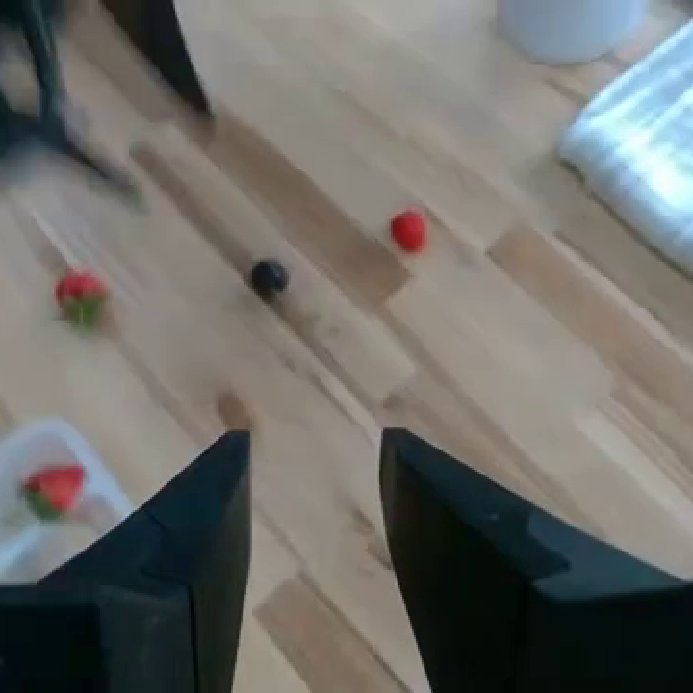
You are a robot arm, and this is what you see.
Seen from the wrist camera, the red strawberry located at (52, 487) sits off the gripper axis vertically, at 0.159 meters down.
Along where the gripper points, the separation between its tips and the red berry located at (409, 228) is 0.328 meters.
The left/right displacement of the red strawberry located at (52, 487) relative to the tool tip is 0.142 meters left.
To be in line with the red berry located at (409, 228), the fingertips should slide 0.085 meters right.
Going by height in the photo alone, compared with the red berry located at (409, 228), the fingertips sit lower.
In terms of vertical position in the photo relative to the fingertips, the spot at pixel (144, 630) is further down.
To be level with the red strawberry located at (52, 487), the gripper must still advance 0.234 meters.
